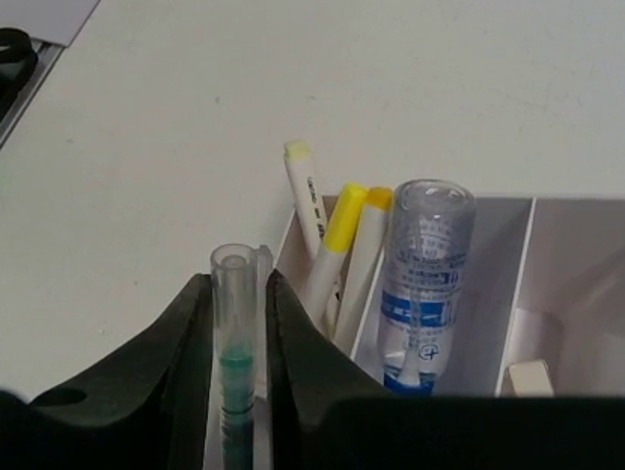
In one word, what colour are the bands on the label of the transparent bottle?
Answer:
Blue
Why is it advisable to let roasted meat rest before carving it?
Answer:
Resting helps the meat retain its juices when it is carved.
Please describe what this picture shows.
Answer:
A dark gripper holds a clear, slender object with a teal section above a pale divided organiser containing several pens and a transparent bottle, all on a light surface.
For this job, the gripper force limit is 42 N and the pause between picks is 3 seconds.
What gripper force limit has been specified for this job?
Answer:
42 N
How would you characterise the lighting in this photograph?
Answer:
The lighting is rather dim and even, with no harsh glare across the scene.
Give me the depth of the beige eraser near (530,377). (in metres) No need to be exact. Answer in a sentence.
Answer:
The camera sees the beige eraser near (530,377) at a depth of 0.25 m.
